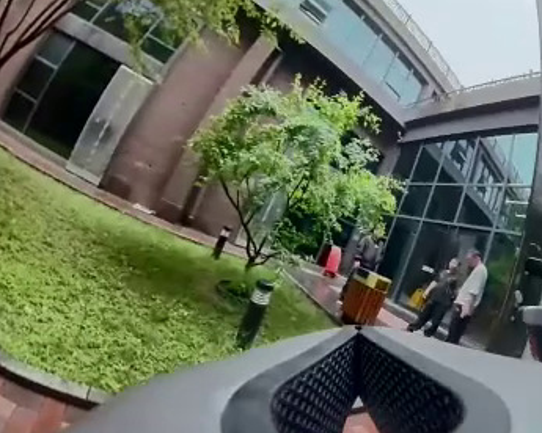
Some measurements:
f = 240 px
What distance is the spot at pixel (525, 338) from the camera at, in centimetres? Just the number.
28.6
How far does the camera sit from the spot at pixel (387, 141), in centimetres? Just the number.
692.7
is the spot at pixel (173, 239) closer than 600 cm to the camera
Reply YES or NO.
YES
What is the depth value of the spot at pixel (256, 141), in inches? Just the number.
98.6
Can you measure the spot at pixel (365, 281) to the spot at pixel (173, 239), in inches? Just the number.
127.1
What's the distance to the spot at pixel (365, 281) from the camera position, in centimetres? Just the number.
293.9
